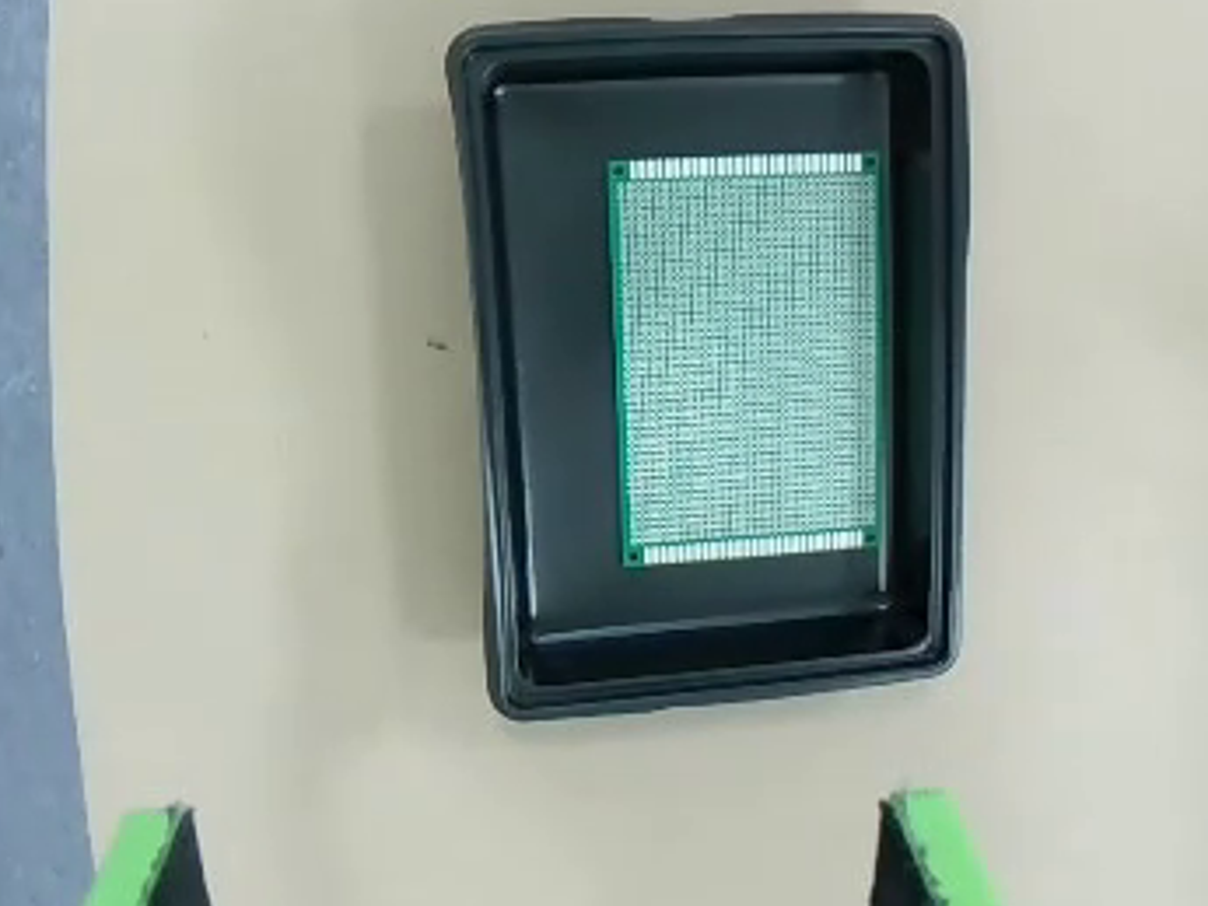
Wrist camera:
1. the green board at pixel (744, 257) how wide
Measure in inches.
About 3.1 in.
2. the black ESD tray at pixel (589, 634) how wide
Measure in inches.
About 5.2 in.
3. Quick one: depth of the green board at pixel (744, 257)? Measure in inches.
Estimated at 13.9 in.
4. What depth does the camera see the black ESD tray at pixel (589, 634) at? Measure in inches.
Approximately 14.8 in.
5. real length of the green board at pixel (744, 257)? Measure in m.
That's around 0.119 m.
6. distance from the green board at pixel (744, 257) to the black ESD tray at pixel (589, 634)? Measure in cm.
It comes to 12.1 cm.
